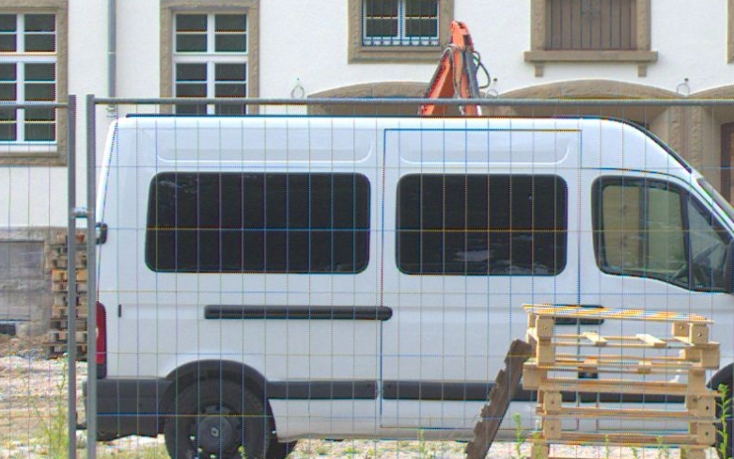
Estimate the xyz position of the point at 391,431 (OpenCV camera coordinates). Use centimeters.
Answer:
(16, 130, 2093)

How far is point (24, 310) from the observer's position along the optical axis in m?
50.0

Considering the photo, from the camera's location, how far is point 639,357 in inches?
817

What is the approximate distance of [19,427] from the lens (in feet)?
89.4

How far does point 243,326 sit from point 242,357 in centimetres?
20

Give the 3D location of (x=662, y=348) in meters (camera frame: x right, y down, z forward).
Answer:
(1.90, 0.76, 20.70)

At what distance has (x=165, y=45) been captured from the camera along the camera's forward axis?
1960 inches

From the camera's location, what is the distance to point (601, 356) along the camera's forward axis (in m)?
20.7

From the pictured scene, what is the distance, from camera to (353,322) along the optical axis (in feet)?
68.6

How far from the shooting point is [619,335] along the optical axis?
2077 cm

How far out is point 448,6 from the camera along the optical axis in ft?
162

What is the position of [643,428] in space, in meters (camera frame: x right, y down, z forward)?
(1.78, 1.27, 20.72)

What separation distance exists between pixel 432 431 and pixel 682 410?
1.62 m

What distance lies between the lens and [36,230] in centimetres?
4999

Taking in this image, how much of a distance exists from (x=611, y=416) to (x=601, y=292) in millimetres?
2566
